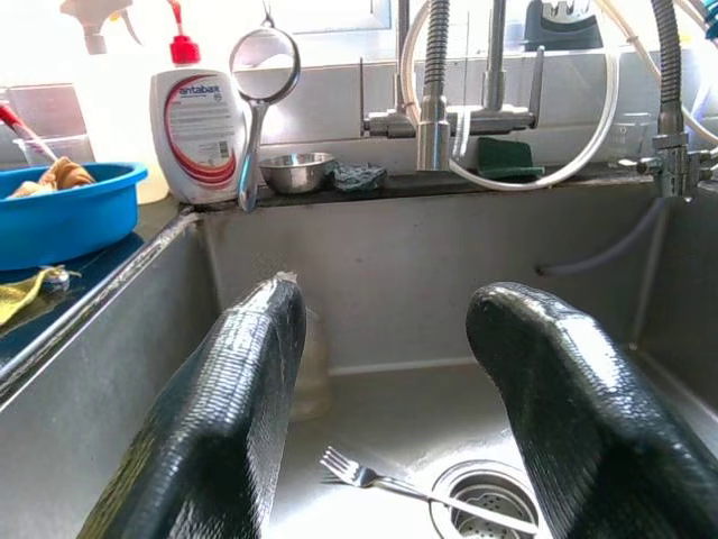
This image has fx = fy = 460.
measured depth of the spot at column 411, row 302 (mm):
539
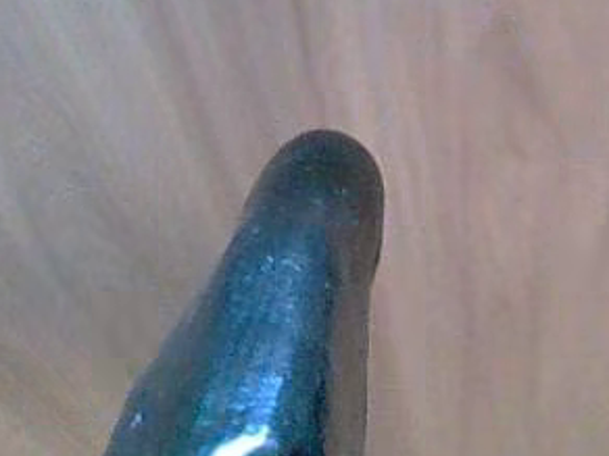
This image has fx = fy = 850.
measured depth of the spot at column 439, row 76 (mm):
254
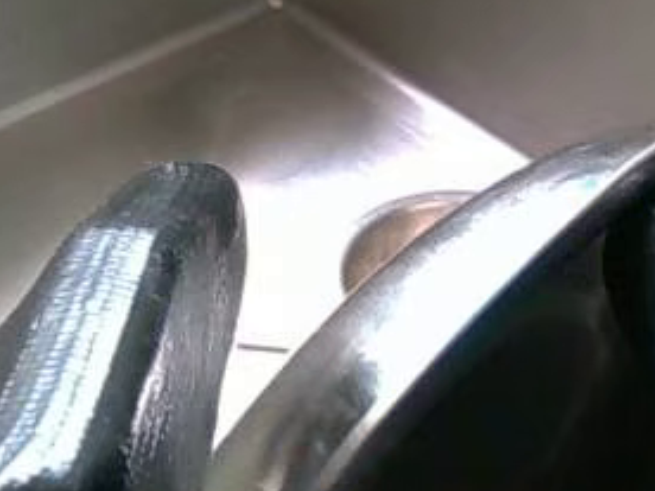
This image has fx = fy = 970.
measured depth of the spot at column 651, row 354 (mm):
99
